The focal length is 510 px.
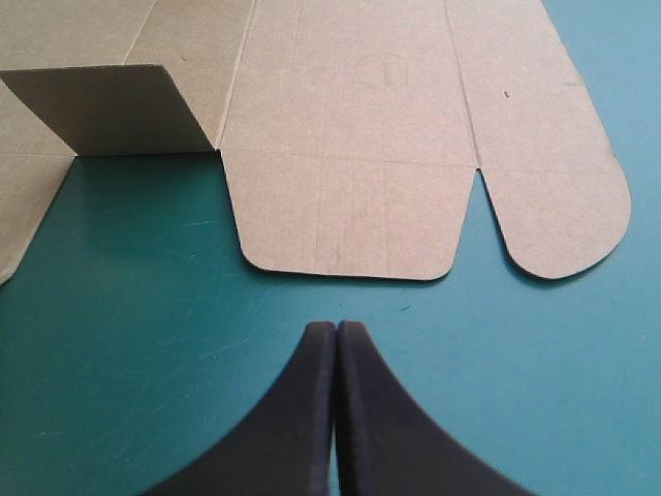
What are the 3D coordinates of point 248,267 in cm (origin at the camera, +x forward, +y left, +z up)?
(30.3, 4.8, -2.6)

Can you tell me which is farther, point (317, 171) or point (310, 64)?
point (310, 64)

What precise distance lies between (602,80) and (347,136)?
0.758 ft

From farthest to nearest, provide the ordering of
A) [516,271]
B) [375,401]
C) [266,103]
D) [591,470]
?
[266,103] > [516,271] > [591,470] > [375,401]

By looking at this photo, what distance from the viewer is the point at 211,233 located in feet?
1.049

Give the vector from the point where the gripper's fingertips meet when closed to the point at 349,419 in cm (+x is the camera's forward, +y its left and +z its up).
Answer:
(-3.9, -0.2, 0.0)

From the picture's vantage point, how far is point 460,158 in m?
0.366

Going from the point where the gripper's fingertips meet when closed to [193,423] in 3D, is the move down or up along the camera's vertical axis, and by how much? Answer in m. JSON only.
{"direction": "down", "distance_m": 0.063}

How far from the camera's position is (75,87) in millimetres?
293

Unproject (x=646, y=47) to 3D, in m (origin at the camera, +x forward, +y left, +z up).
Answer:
(0.469, -0.289, 0.161)

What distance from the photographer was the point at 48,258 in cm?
30.5

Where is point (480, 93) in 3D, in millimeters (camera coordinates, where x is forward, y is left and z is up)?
(417, -123, 106)

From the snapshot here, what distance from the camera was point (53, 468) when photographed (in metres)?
0.232

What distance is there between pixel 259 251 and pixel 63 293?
0.111 metres

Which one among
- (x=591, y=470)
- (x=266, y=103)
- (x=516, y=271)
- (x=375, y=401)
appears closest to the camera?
(x=375, y=401)

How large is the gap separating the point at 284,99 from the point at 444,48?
0.161 metres

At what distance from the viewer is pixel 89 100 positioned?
30.3cm

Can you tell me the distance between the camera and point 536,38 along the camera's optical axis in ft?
1.555

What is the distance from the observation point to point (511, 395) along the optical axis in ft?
0.842

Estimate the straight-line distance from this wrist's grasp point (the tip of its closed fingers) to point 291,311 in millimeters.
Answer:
165

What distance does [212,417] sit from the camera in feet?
0.810

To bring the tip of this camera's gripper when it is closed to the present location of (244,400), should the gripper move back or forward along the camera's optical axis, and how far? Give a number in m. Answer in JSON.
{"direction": "forward", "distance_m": 0.130}

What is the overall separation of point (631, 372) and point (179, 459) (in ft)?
0.750

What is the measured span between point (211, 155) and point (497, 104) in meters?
0.227

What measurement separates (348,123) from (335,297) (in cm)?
15.3

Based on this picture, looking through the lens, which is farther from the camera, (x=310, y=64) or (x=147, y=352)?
(x=310, y=64)

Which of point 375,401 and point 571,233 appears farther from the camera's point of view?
point 571,233
